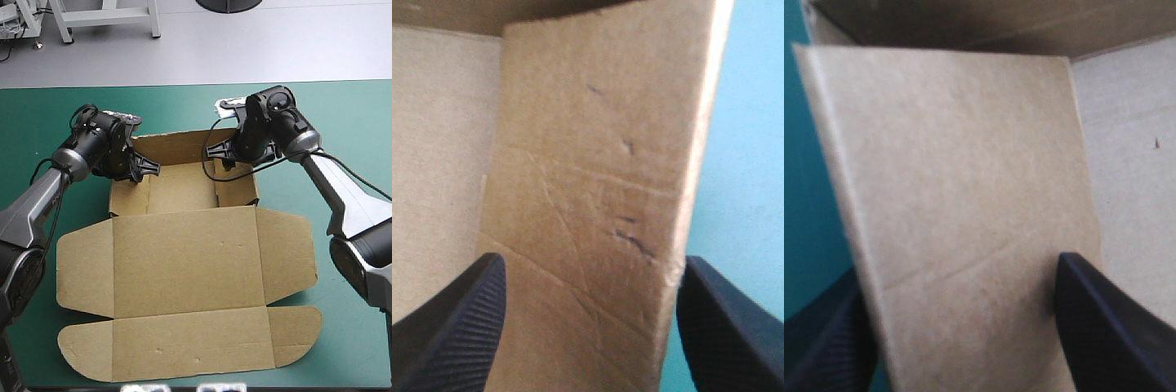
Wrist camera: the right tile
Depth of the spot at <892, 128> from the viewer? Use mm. 77
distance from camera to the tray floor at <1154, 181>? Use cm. 17.7
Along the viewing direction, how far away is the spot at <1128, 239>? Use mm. 181
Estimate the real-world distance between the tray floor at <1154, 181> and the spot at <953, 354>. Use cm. 12.6
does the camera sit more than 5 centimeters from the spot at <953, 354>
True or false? true
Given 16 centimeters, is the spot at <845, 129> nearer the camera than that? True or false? true
